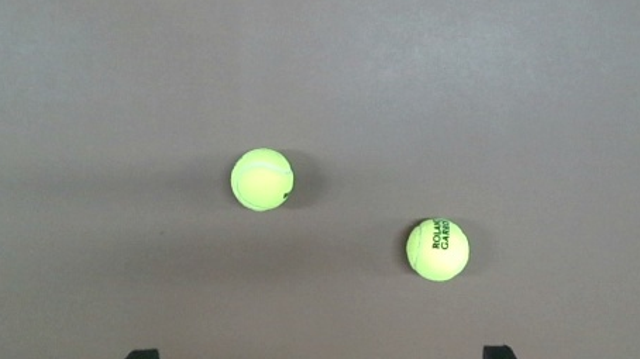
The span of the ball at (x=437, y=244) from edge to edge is three inches.
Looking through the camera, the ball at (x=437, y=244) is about twenty-three inches away.
